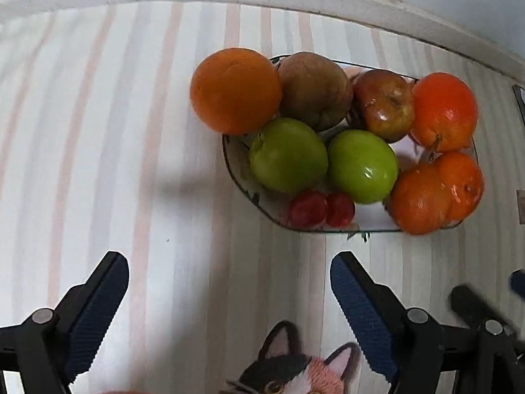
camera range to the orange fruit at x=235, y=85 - 18 cm
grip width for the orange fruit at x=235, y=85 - 6 cm
